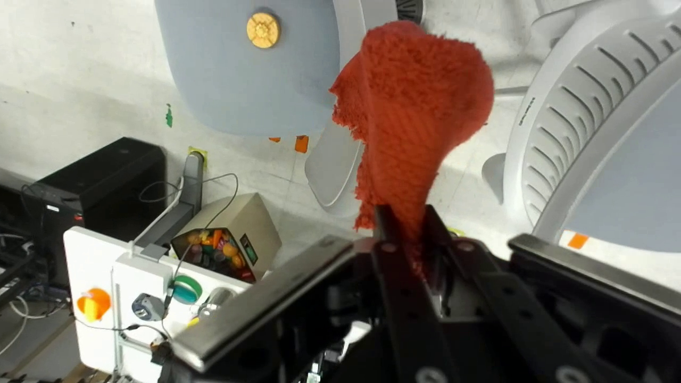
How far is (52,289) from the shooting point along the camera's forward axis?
1433mm

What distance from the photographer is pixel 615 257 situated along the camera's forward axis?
142.6 cm

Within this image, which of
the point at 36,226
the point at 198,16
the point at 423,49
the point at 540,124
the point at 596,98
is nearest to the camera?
the point at 423,49

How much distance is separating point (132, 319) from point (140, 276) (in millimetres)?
221

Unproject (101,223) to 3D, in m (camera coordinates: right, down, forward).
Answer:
(-0.813, 0.109, 1.335)

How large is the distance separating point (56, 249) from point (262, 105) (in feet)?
3.12

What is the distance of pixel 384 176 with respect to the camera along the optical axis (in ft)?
0.51

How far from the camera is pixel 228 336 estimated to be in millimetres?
84

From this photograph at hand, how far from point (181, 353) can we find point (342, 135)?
555mm

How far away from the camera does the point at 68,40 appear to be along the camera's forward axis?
149.8 cm

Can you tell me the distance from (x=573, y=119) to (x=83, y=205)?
4.440 ft

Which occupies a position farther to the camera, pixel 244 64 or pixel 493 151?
pixel 493 151

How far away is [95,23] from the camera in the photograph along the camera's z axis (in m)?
1.44

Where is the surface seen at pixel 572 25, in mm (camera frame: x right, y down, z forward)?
(390, -279, 656)

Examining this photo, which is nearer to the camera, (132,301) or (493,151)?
(132,301)

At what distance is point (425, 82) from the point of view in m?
0.14

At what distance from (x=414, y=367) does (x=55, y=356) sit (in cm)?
232.8

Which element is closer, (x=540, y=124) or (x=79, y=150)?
(x=540, y=124)

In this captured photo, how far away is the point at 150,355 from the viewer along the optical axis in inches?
47.32

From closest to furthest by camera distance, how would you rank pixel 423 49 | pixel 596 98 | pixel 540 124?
pixel 423 49 < pixel 596 98 < pixel 540 124

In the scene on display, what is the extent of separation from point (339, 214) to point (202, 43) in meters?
0.61

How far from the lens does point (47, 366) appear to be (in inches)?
69.72

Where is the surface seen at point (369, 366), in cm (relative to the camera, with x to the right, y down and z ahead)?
(0.6, 3.6, 8.0)
